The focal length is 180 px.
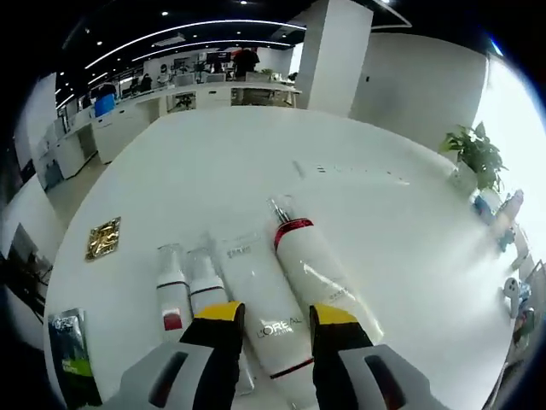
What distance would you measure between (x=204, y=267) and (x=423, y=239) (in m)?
0.323

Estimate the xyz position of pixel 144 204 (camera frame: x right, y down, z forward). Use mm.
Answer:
(-199, -28, 212)

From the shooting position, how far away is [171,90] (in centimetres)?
169.5

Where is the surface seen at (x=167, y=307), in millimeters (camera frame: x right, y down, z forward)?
(-85, 64, 108)

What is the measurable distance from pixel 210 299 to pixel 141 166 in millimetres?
336

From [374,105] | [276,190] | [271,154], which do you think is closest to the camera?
[276,190]

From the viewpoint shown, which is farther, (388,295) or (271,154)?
(271,154)

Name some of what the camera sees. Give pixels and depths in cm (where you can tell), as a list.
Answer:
- red band [293, 226]
- white table [257, 161]: 31.5 cm
- potted plant [473, 154]
- gold sachet [104, 238]
- dark green packet [71, 354]

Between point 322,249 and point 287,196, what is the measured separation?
12.0 cm

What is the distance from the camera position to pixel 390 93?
1811 mm

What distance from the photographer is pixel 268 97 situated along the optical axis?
2.478m

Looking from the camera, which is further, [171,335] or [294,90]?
[294,90]

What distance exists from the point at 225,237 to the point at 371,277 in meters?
0.170

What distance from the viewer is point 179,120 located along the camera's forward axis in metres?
0.491

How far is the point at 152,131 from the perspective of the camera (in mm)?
422

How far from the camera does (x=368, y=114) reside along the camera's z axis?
235.8cm

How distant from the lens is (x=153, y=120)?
1821mm

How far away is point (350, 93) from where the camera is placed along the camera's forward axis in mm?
1913
